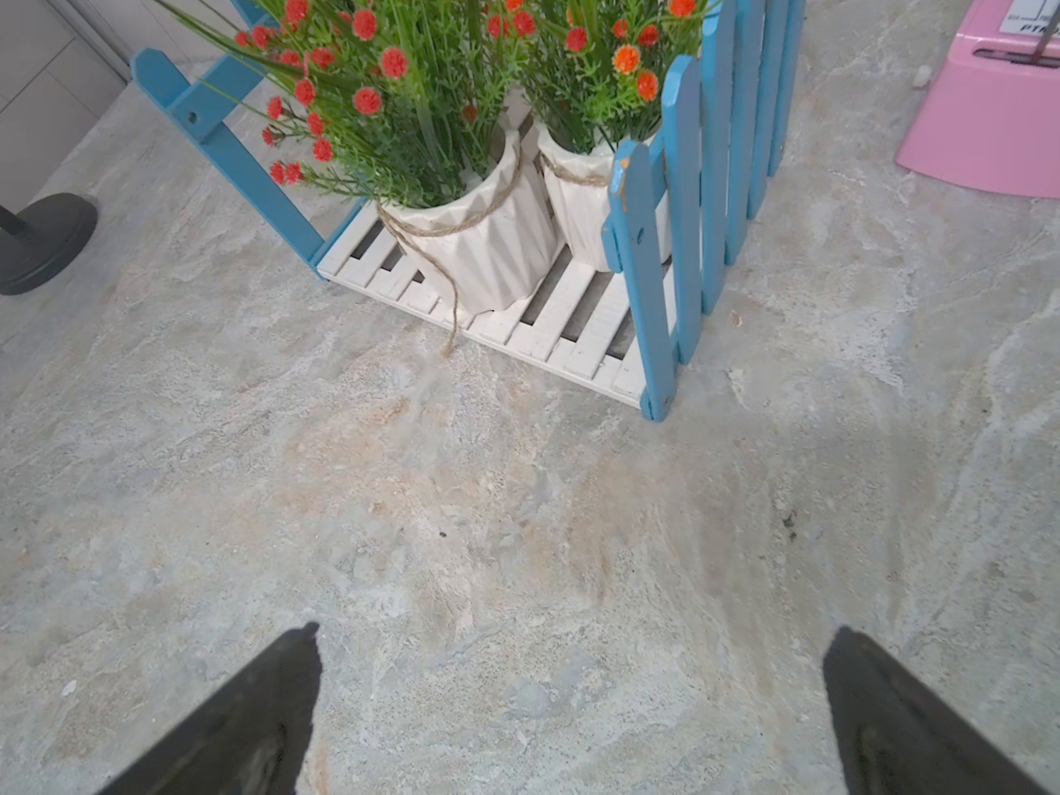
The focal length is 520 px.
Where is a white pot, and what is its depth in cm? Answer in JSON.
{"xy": [497, 257], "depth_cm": 30.5}
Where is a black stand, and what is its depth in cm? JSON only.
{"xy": [40, 241], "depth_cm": 53.6}
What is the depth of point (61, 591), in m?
0.347
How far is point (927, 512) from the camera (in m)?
0.250
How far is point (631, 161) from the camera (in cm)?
16.1
